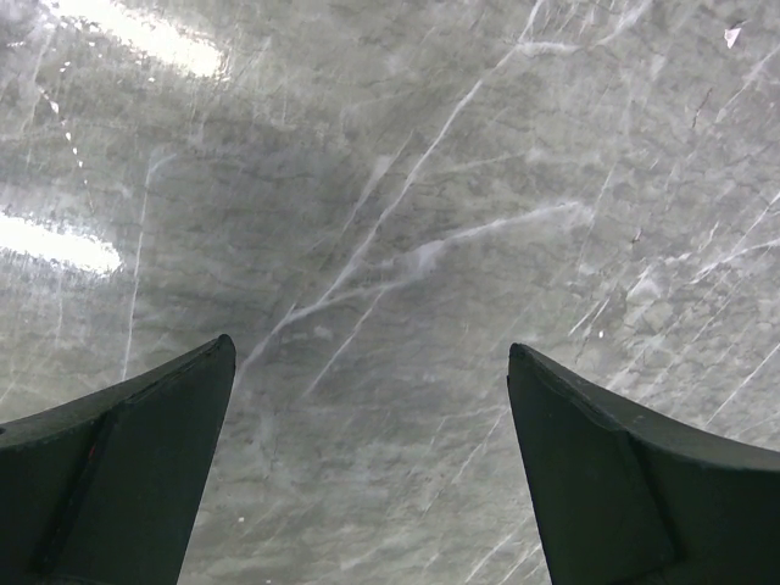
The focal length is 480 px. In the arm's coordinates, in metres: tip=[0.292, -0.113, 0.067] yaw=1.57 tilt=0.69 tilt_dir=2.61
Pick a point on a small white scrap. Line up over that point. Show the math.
Small white scrap: pixel (733, 33)
Going straight down, the gripper lands at: (323, 300)
Error right in the picture: about 0.204 m
Error up in the picture: about 0.116 m
Picture right, in the arm's axes = (cos(yaw), sin(yaw)) = (cos(1.57), sin(1.57)) = (0.001, 1.000)
Picture up, in the arm's axes = (-sin(yaw), cos(yaw)) = (-1.000, 0.001)
Move = error right * picture right + error up * picture up = 0.204 * (0.001, 1.000) + 0.116 * (-1.000, 0.001) = (-0.116, 0.204) m
Target = tip + move = (0.292, -0.113) + (-0.116, 0.204) = (0.176, 0.091) m
Length of the move = sqrt((-0.116)^2 + 0.204^2) = 0.235 m
Already lined up (within 0.02 m)? 0.235 >= 0.02, so no
